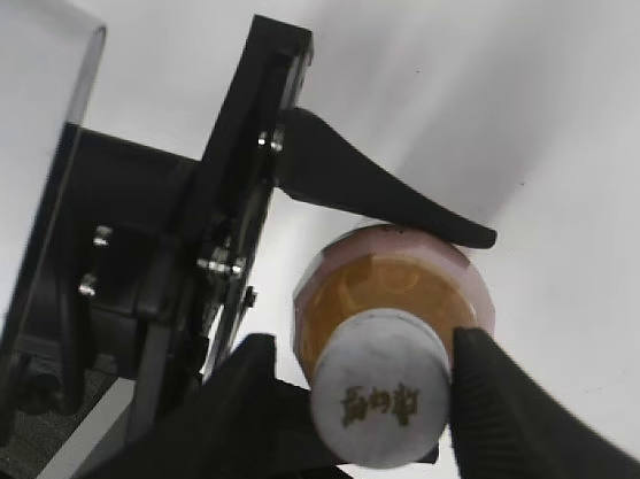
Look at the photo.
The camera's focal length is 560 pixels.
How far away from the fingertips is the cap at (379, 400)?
0.8 centimetres.
